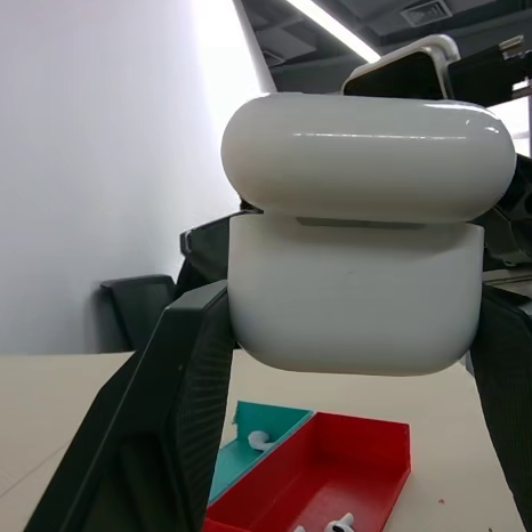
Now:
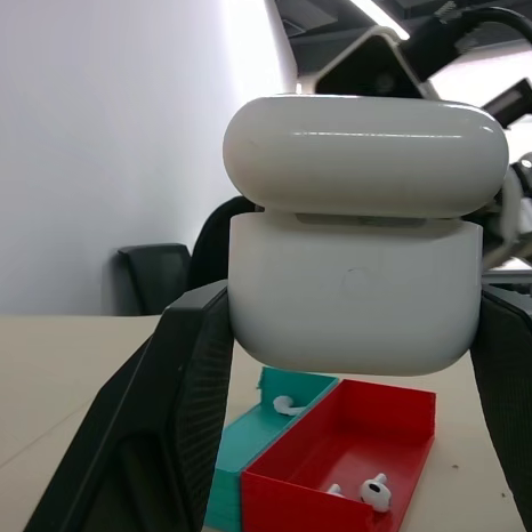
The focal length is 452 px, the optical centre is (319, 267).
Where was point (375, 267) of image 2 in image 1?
moved
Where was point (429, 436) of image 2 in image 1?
[405, 470]
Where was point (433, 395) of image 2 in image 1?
[406, 426]
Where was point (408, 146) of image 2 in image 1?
moved
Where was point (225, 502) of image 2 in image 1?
out of view
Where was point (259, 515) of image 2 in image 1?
out of view
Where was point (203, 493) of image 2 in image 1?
on the gripper
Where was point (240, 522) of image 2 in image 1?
out of view
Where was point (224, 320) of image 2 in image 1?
on the gripper
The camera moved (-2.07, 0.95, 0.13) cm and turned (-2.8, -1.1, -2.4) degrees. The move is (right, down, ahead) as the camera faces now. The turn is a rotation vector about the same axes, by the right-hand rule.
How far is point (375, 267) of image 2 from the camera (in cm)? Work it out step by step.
In image 1: it moved, so can't triangulate
Depth ≈ 8.5 cm
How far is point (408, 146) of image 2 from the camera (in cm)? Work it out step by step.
In image 1: it moved, so can't triangulate
Depth ≈ 7.5 cm
